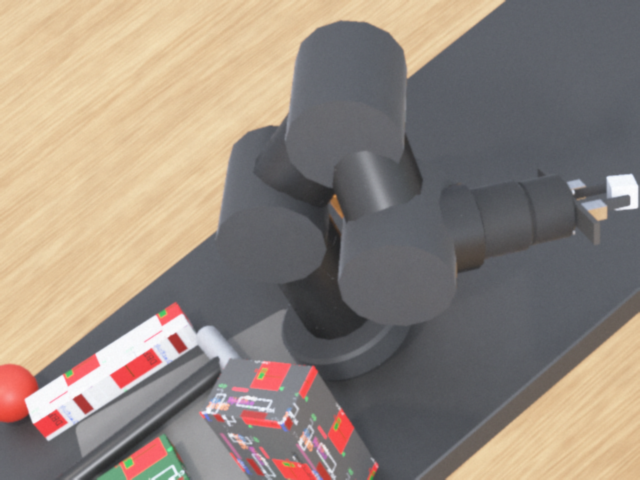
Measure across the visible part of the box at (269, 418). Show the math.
Physical size ≈ 13.5 cm
Edge pixels: (204, 418), (347, 418)
Size in pixels = 347 − 204 = 143 px
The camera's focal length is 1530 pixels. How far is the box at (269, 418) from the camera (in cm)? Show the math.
Distance = focal length × physical size ÷ size in pixels = 1530 × 13.5 ÷ 143 = 144.4 cm
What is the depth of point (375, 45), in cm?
140.6
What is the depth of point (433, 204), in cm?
139.9
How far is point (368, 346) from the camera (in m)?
1.57
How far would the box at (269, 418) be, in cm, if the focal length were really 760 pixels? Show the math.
Distance = focal length × physical size ÷ size in pixels = 760 × 13.5 ÷ 143 = 71.7 cm
